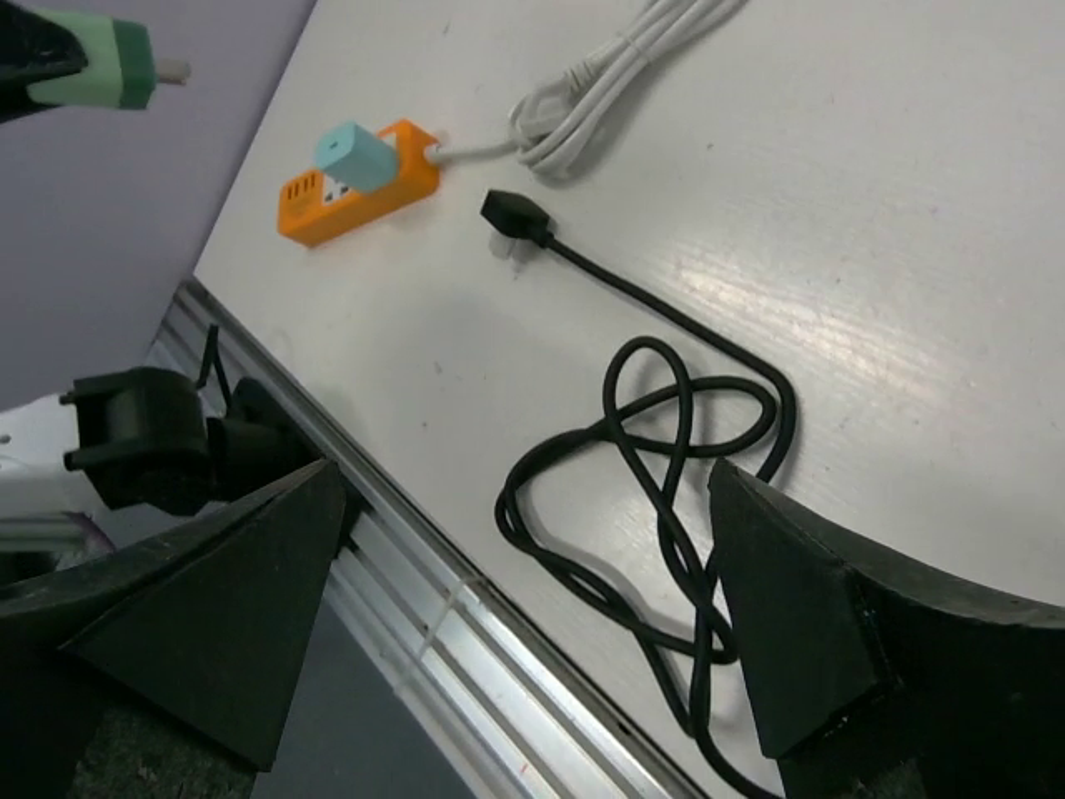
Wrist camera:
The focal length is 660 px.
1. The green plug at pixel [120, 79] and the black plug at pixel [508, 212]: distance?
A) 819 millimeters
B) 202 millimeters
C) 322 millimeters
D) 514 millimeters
B
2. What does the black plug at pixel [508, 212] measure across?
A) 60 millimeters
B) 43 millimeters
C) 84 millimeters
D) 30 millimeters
B
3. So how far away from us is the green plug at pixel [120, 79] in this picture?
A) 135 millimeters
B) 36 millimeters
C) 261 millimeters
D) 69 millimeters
C
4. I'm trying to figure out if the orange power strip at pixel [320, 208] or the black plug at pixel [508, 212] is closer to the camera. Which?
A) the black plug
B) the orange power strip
A
